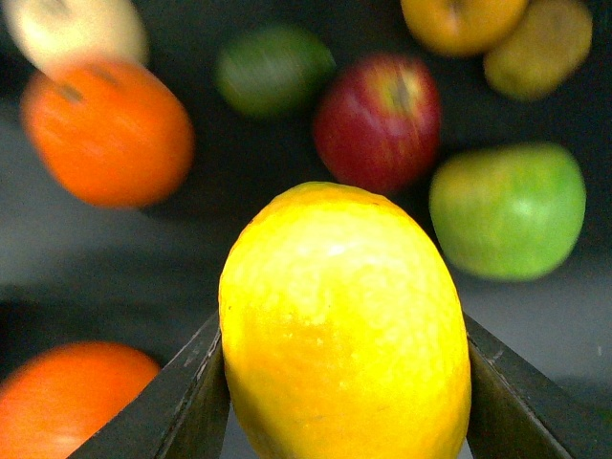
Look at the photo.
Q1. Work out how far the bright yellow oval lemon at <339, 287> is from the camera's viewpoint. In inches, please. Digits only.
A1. 2.8

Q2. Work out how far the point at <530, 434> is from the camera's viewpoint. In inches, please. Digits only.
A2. 2.6

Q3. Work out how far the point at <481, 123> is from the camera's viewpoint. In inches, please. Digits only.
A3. 11.4

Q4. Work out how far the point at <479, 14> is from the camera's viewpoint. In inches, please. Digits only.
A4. 10.3

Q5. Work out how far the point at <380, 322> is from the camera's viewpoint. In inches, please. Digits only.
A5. 2.8

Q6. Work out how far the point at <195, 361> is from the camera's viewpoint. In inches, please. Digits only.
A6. 2.9

